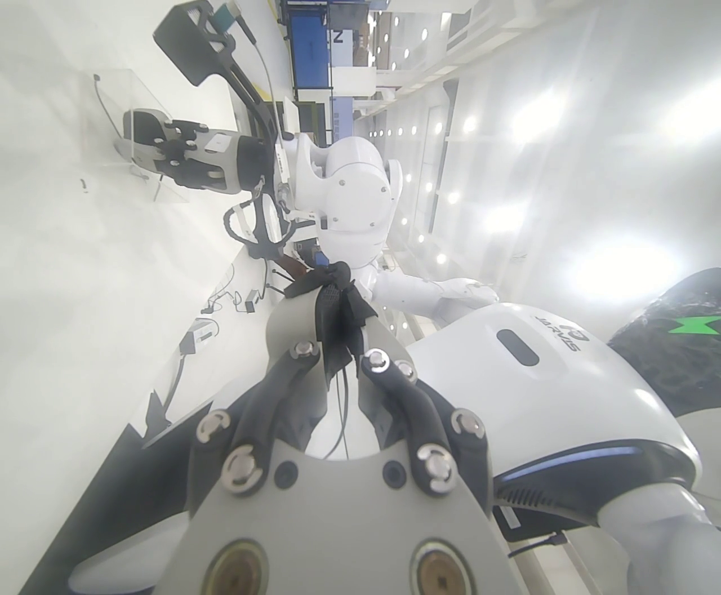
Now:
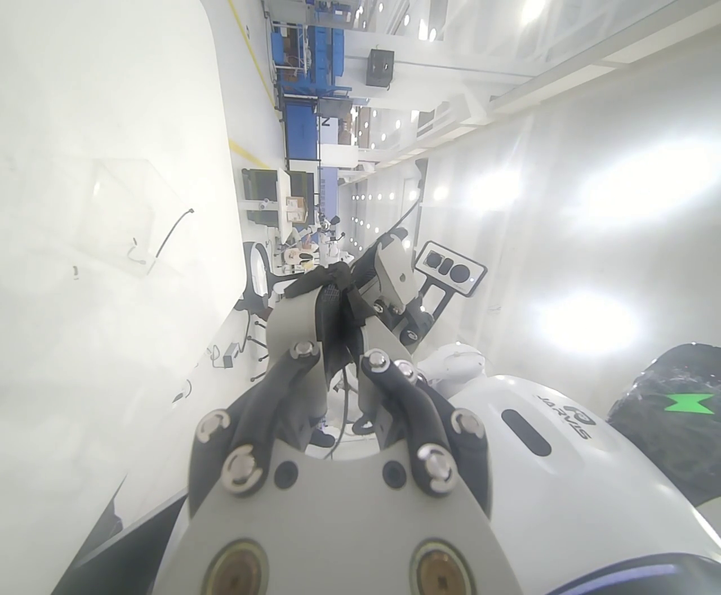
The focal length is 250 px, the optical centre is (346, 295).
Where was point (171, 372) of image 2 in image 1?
[189, 293]
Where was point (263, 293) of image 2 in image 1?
[278, 240]
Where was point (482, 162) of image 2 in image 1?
[524, 80]
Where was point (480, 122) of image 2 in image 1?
[527, 24]
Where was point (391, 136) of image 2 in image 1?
[415, 51]
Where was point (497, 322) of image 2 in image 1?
[520, 269]
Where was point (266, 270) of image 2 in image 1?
[279, 217]
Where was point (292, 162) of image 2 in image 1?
[300, 92]
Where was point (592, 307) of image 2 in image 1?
[628, 252]
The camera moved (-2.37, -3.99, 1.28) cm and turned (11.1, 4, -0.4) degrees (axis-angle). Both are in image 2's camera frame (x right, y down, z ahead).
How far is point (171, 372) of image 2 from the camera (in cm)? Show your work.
Match in image 1: (189, 293)
Lens distortion: small
With the camera's turn undone = (189, 293) rotated by (-11.1, -4, 0.4) degrees = (160, 342)
Parallax in y = 342 − 372 = -30 px
Pixels from centre = 342 − 295 = 47 px
Depth = (focal length × move down − pixels from centre × move ahead) / parallax = (250 × (-3.99) − 47 × 1.28) / (-30) = (-997.5 − 60.16) / (-30) = -1057.66 / (-30) = 35.3 cm
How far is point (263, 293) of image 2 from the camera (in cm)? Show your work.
Match in image 1: (278, 240)
Lens distortion: small
With the camera's turn undone = (278, 240) rotated by (-11.1, -4, 0.4) degrees = (261, 288)
Parallax in y = 288 − 293 = -5 px, too small to triangulate
Depth ≈ 246.4 cm
